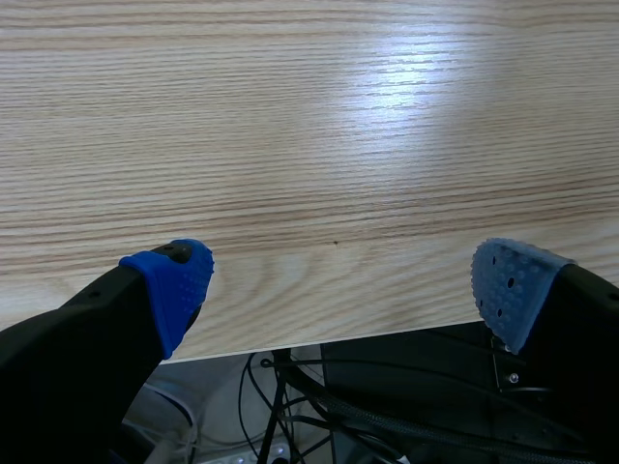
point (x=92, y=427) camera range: 0.075 m.
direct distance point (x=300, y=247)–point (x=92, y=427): 0.088 m.
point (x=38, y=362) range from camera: 0.062 m.
